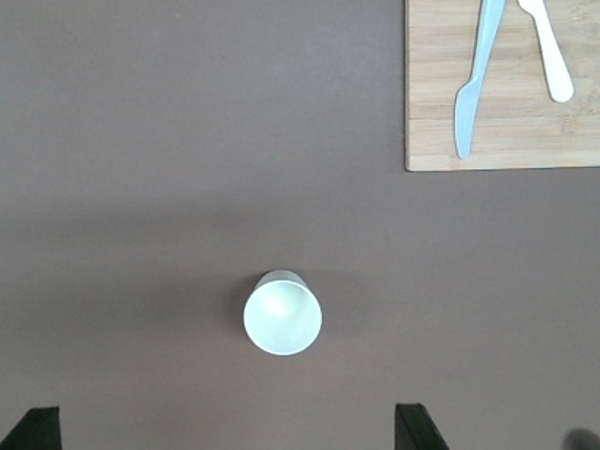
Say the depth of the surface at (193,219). About 0.618 m
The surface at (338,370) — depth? About 0.658 m
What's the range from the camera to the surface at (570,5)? About 0.587 m
